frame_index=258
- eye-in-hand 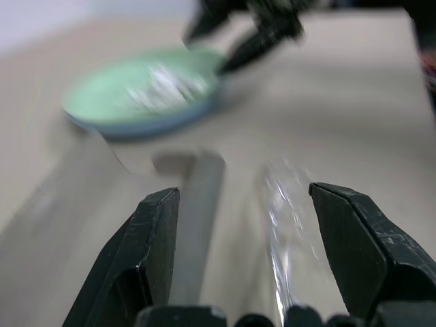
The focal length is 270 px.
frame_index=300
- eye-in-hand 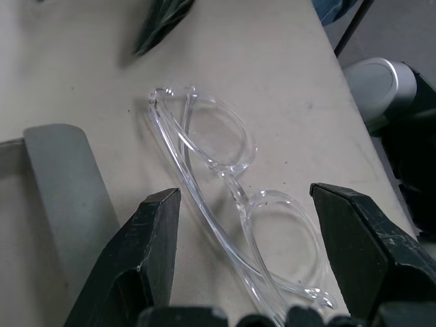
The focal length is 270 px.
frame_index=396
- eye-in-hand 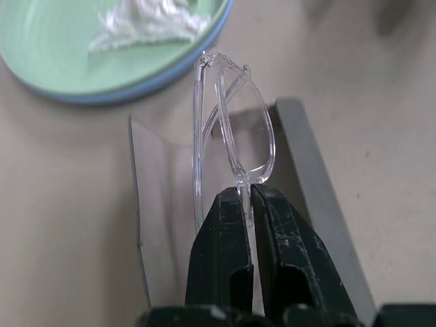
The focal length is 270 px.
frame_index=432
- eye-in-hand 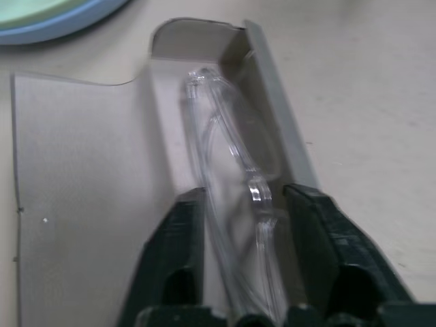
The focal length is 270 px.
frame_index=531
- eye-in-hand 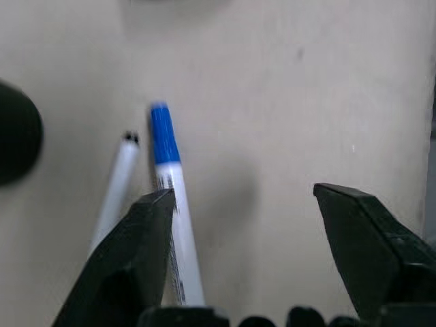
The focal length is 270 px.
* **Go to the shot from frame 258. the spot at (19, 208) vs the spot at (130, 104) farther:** the spot at (130, 104)
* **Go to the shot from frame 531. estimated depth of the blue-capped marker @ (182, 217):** 132 millimetres
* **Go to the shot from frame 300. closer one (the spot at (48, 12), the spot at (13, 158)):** the spot at (13, 158)
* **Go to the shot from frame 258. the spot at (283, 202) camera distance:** 196 millimetres
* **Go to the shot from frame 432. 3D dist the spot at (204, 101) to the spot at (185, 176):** 43 millimetres
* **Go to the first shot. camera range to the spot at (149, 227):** 70 millimetres
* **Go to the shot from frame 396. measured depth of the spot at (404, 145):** 168 millimetres
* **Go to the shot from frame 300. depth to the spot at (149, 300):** 64 millimetres
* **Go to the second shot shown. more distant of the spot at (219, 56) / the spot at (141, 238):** the spot at (219, 56)
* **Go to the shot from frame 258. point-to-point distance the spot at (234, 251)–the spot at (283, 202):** 53 millimetres
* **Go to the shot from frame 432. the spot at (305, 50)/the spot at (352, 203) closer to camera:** the spot at (352, 203)
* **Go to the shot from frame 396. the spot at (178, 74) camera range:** 196 millimetres
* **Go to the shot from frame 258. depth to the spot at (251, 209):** 194 millimetres
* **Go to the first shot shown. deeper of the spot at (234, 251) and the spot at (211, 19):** the spot at (211, 19)
